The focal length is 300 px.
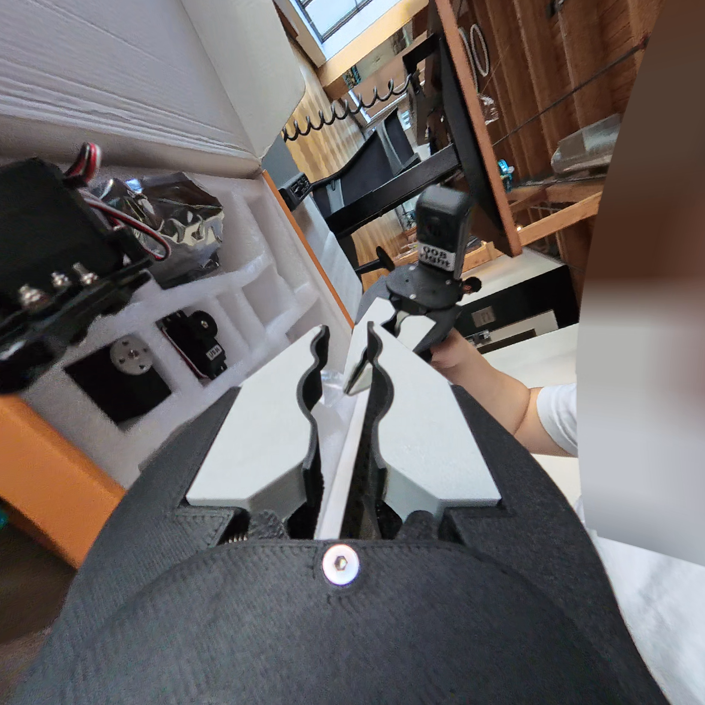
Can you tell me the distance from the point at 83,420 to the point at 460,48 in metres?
1.164

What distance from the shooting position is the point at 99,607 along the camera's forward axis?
48 millimetres

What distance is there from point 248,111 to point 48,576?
40.9 centimetres

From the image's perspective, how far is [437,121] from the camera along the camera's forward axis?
138.6cm

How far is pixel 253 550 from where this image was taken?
52 mm

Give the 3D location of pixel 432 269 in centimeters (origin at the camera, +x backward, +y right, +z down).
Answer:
(-31.2, 8.2, -8.5)

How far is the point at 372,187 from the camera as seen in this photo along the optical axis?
1373mm

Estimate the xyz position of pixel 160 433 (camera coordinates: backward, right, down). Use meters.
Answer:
(-0.152, -0.097, 0.041)

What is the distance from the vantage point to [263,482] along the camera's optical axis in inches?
2.63

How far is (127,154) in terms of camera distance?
0.627 feet

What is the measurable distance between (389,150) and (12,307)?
1.404 meters

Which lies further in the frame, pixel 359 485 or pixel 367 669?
pixel 359 485

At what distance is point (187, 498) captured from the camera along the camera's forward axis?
6.4cm

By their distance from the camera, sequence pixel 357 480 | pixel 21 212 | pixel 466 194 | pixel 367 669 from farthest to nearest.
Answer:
pixel 357 480 → pixel 466 194 → pixel 21 212 → pixel 367 669

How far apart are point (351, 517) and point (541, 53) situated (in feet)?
22.859

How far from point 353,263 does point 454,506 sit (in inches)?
72.67

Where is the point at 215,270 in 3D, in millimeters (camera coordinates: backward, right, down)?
(-270, -122, -74)

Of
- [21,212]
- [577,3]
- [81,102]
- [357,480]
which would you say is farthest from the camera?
[577,3]

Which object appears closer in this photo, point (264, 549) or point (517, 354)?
point (264, 549)

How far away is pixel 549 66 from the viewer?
183.95 inches

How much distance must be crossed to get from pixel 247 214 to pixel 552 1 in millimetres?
5701

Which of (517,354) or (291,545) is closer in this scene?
(291,545)

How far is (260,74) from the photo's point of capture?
30.9 cm
